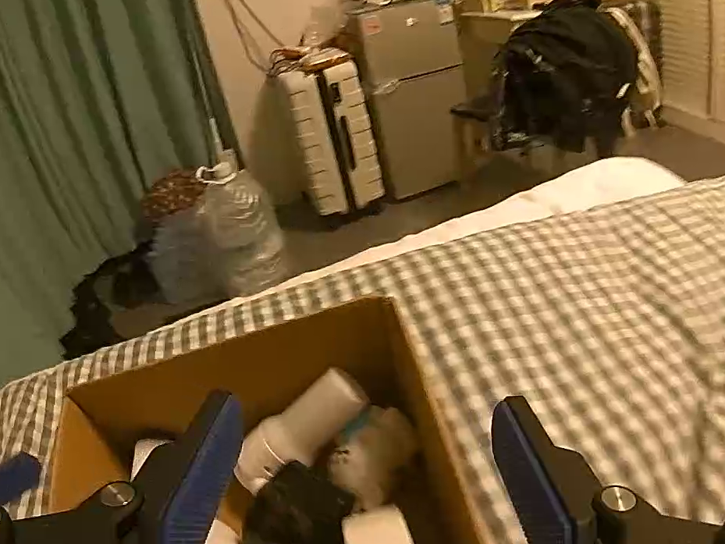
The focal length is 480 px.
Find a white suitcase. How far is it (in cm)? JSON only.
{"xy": [328, 102], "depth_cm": 160.8}
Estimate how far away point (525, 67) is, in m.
1.128
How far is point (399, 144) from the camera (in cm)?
181.9
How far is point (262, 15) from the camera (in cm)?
174.2
